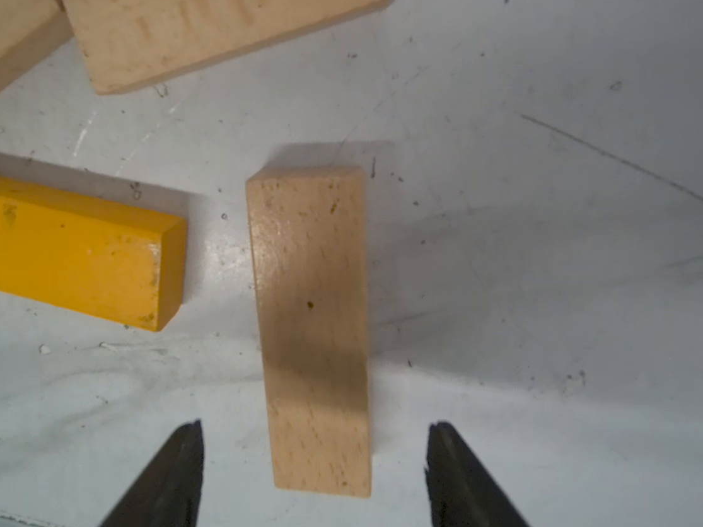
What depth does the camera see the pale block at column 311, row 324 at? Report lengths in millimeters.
110 mm

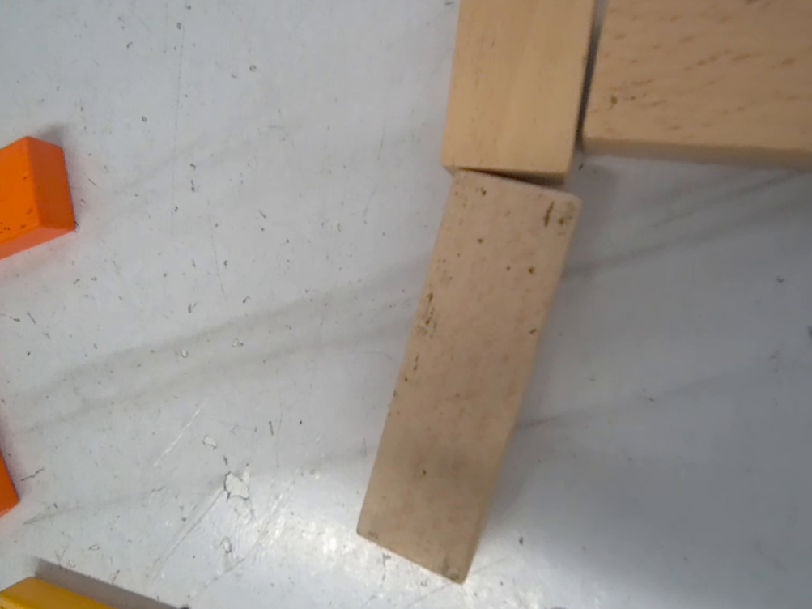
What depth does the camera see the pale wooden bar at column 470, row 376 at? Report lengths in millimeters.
127 mm

